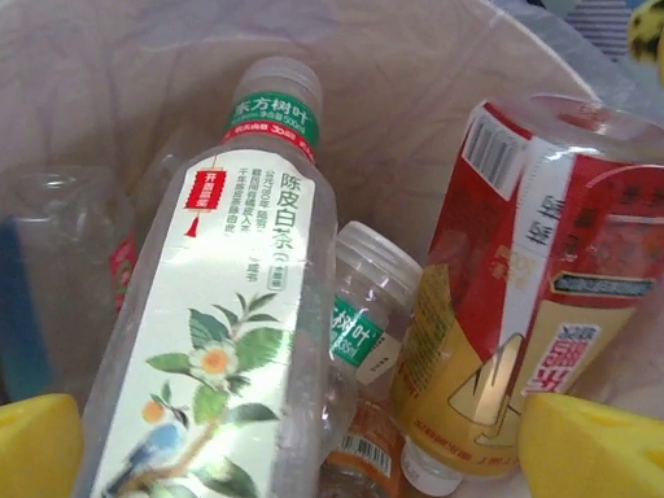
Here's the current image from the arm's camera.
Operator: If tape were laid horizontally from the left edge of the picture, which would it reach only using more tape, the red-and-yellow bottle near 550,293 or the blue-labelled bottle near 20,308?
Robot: the red-and-yellow bottle
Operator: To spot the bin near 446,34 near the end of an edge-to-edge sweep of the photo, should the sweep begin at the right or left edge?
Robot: left
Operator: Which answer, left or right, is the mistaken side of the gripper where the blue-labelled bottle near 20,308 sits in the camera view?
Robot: right
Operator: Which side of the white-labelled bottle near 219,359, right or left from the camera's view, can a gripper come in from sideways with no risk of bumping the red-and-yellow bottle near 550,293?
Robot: left
